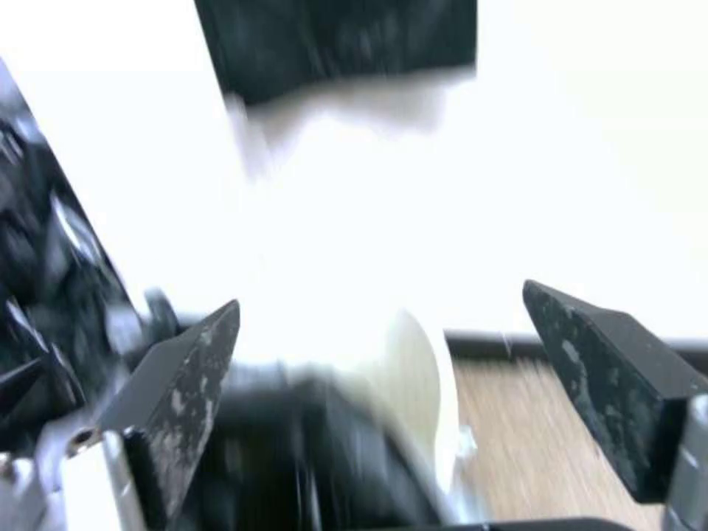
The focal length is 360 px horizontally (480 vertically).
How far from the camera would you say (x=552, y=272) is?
1.698ft

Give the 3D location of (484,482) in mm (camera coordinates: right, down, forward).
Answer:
(178, 219, 485)

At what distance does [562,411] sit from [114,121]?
76.6 centimetres

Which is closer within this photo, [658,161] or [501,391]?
[658,161]

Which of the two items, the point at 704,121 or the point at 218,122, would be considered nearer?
the point at 704,121

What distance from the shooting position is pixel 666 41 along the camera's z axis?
14.28 inches

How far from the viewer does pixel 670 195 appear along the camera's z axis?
0.429m

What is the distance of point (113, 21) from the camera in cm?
49.5

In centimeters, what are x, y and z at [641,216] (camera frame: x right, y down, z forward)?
(36.7, -5.0, 44.9)

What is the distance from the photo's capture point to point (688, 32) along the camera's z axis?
35.6 cm

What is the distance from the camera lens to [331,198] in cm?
55.0

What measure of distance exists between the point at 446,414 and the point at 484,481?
11.62 inches

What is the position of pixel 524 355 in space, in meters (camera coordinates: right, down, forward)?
(0.282, 0.108, 0.587)

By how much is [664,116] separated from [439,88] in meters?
0.246

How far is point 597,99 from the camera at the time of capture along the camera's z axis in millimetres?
401

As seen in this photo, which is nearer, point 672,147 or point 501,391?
point 672,147

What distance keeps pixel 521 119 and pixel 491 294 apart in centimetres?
21.2

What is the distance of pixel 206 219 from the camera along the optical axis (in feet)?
2.070

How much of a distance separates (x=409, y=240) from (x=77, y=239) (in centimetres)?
64.6

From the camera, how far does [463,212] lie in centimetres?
51.0

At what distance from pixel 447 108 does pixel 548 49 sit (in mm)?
117
